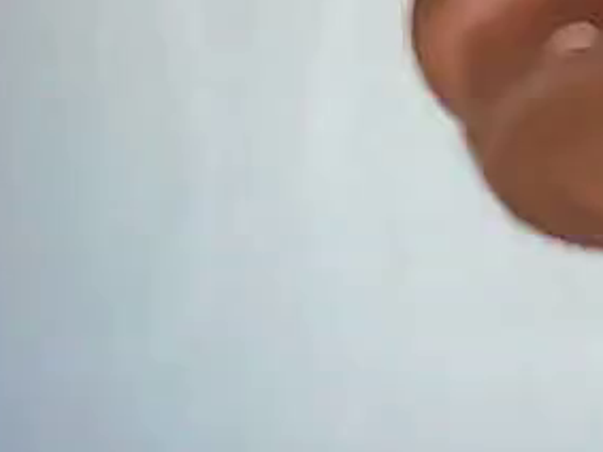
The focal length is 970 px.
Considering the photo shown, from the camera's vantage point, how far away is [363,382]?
271mm

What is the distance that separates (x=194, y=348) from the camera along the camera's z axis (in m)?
0.273

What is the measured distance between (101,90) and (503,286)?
12.2 cm

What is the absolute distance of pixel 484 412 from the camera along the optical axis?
0.271 meters

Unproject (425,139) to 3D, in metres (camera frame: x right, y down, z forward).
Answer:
(0.033, -0.023, 0.259)

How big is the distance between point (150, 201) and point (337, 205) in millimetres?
51

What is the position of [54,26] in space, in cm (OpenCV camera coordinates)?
(-6.6, -5.3, 26.0)

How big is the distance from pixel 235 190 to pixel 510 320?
8.3cm

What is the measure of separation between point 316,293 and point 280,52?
66mm

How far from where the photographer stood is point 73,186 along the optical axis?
10.51 inches

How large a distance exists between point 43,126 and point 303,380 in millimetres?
99

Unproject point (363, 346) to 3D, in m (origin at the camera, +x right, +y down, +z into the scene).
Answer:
(0.017, 0.033, 0.270)

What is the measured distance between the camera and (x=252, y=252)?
0.267 m

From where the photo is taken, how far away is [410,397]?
0.271m

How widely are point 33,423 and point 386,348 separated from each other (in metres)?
0.100

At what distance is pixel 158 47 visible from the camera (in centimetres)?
25.9

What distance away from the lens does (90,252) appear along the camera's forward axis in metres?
0.270

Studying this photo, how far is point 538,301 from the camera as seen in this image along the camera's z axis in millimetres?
265
